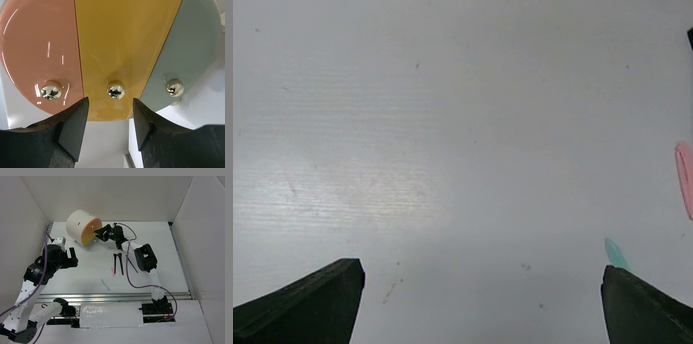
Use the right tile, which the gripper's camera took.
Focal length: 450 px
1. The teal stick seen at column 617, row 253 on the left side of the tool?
no
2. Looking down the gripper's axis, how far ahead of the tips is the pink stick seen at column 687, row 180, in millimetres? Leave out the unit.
236
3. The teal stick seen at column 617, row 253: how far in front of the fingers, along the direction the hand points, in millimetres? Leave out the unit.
174
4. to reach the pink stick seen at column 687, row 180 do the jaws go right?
yes
